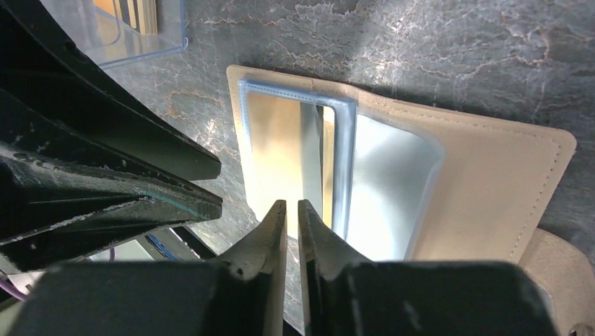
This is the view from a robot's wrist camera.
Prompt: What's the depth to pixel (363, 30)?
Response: 12.7 cm

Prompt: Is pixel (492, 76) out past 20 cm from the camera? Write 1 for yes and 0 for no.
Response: 0

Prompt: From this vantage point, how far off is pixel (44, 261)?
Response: 12.1 cm

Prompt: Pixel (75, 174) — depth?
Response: 10.2 cm

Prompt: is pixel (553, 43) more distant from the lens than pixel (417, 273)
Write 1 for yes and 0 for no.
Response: 1

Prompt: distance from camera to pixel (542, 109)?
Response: 10.1 cm

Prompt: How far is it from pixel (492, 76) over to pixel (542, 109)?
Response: 1.9 cm

